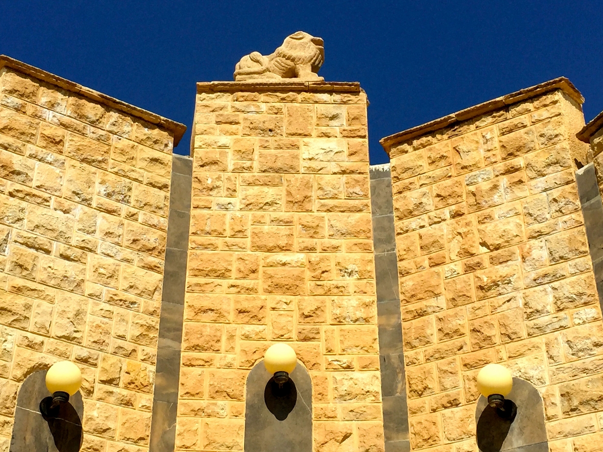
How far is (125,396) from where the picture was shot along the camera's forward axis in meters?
8.93

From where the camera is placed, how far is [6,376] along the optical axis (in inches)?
335

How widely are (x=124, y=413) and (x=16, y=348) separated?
1.06 m

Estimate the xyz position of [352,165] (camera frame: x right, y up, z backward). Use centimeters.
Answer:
(52, 62, -1057)

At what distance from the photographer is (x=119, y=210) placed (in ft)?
32.5

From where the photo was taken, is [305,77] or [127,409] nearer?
[127,409]

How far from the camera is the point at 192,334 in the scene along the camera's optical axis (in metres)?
9.41

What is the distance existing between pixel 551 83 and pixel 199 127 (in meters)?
3.58

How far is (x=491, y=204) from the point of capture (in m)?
9.90

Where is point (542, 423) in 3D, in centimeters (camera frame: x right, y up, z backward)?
(200, -164, -862)

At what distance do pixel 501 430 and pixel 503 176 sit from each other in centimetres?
257

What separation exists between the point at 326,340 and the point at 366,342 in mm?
370

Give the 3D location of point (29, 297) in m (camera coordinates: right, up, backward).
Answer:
(-2.36, -0.62, -8.97)

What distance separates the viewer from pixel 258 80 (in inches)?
439

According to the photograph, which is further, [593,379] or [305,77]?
[305,77]

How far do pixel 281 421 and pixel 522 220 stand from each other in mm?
2923

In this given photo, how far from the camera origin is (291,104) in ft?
36.0

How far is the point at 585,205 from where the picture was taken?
9528 mm

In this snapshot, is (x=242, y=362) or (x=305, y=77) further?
(x=305, y=77)

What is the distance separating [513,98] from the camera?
10384mm

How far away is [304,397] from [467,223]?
7.62 feet
